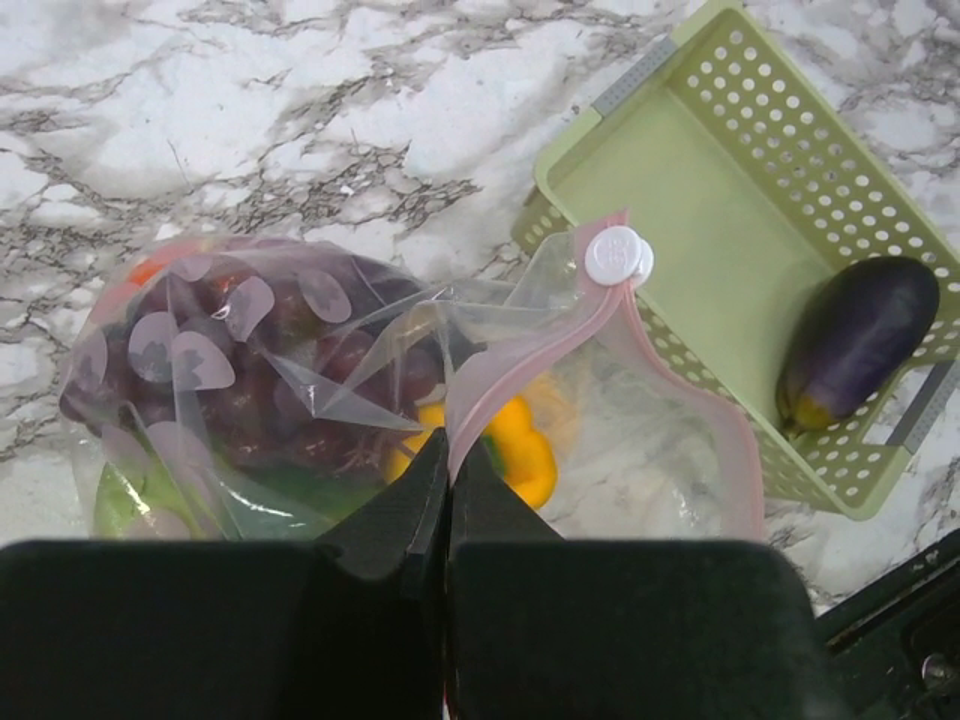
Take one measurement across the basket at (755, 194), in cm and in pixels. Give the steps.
True size: about 29.6 cm
Edges: (601, 96), (929, 426)
Apparent size = sqrt((929 - 601)^2 + (426 - 96)^2) = 465 px
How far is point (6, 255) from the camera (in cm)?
32.8
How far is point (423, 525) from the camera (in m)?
0.085
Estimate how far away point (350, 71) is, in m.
0.399
